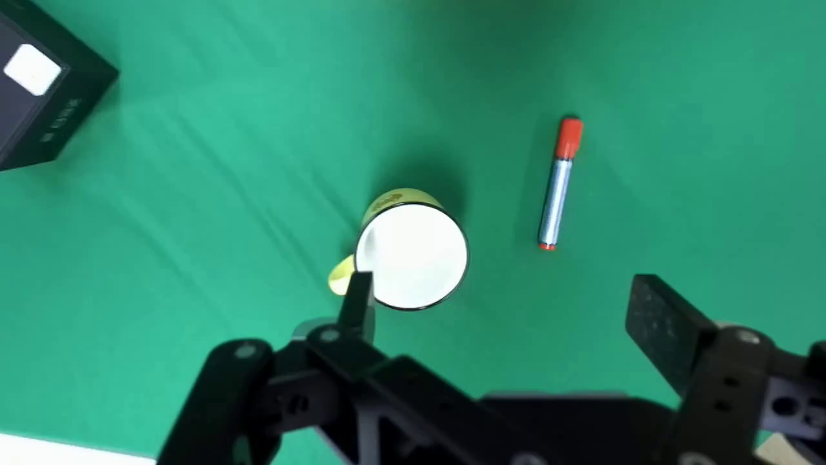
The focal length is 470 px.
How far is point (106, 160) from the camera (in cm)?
42.7
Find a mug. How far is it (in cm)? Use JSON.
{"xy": [411, 244], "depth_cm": 45.1}
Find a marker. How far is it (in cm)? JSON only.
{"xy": [572, 124], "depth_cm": 44.5}
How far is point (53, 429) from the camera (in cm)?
50.4
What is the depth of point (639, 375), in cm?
55.6
